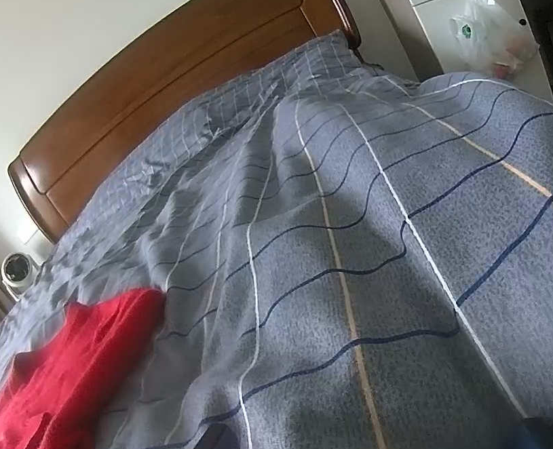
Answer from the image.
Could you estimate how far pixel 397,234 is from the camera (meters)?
0.180 m
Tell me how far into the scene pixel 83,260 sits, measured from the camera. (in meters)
0.889 m
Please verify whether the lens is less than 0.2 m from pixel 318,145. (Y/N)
N
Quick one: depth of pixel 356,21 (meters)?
1.708 m
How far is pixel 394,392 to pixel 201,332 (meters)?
0.155 m
